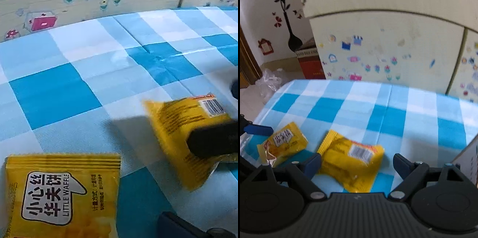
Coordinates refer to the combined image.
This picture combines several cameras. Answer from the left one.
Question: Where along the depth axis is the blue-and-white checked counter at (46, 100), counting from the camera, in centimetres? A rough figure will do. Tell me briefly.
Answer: The blue-and-white checked counter at (46, 100) appears at a camera distance of 20 centimetres.

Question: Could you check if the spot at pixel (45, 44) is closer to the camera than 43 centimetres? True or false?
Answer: True

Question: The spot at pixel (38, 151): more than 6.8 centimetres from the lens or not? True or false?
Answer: True

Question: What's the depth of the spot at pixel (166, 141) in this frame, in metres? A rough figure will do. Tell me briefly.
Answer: Seen from the camera, the spot at pixel (166, 141) lies at a depth of 0.17 metres.

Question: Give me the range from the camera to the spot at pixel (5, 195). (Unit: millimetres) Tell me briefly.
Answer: The camera is separated from the spot at pixel (5, 195) by 145 millimetres.

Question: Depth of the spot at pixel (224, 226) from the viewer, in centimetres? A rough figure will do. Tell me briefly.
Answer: In this image, the depth of the spot at pixel (224, 226) is roughly 16 centimetres.

